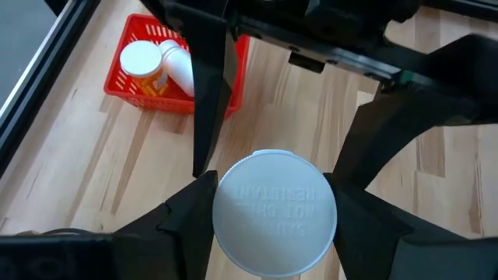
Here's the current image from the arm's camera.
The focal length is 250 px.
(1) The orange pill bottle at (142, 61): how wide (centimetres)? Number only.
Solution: 4
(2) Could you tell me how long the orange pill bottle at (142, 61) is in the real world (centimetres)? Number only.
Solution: 6
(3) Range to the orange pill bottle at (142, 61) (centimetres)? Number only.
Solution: 27
